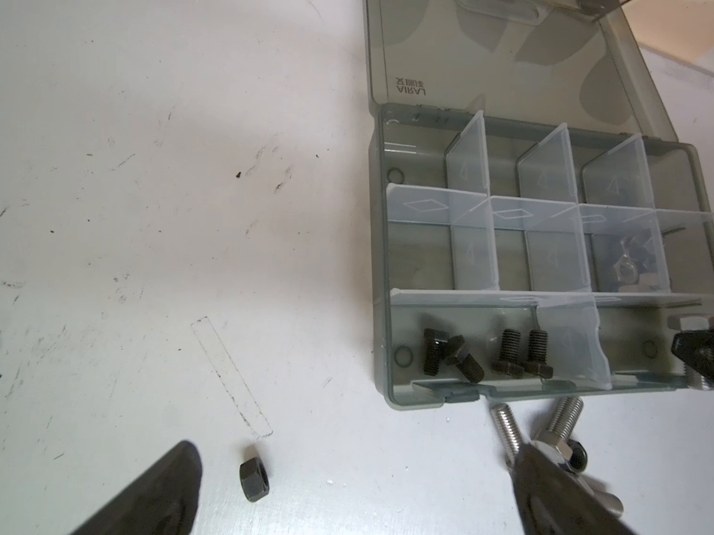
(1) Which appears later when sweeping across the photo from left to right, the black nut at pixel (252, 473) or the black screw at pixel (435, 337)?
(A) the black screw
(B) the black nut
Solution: A
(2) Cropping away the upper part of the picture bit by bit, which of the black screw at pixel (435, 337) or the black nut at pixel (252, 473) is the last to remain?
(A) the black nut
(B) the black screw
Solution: A
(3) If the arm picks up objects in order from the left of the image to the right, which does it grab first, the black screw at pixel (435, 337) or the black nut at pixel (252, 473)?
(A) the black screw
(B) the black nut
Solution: B
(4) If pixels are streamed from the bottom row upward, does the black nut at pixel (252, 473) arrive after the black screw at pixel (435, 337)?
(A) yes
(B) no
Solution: B
